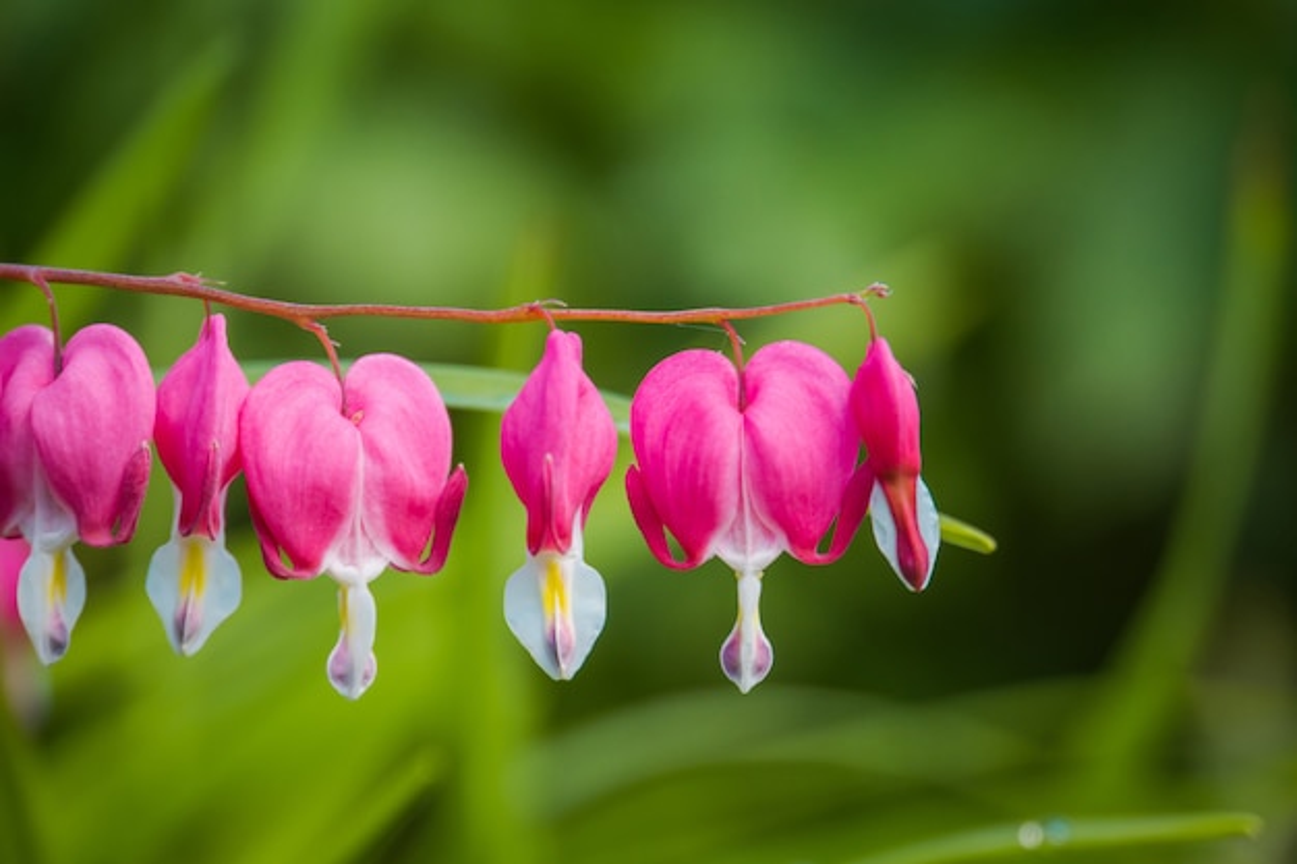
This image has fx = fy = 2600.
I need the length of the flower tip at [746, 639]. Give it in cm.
Approximately 1 centimeter.
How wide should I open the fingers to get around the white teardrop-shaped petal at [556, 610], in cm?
The white teardrop-shaped petal at [556, 610]: about 1 centimeter.
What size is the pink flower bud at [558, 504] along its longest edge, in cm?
About 3 centimeters, I think.
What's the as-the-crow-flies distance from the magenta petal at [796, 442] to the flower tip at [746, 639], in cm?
~2 centimeters
